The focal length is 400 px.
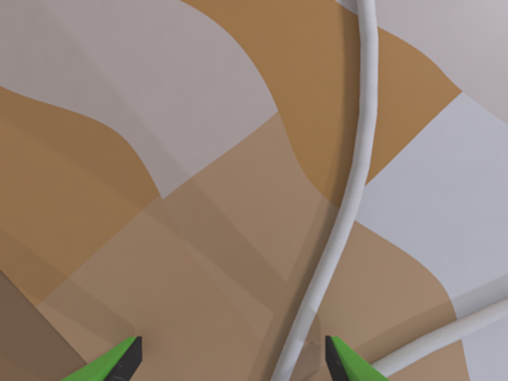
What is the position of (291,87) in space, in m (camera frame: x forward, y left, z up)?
(0.142, -0.013, 0.037)

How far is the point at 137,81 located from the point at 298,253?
84 mm

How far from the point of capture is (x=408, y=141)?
143 millimetres

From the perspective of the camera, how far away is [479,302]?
0.476 feet

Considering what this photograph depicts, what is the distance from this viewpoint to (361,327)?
0.145 meters

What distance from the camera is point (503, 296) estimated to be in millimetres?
145

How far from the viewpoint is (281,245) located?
144 millimetres

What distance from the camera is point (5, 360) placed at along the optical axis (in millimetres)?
145

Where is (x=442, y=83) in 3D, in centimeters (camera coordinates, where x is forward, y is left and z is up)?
(14.2, -6.7, 3.8)

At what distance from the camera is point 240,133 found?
0.142 metres

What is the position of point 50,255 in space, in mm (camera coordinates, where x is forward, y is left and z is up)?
(143, 73, -23)

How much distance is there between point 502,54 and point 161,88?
122mm

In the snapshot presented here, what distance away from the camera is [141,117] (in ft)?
0.464

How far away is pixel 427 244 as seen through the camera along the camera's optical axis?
0.473 ft
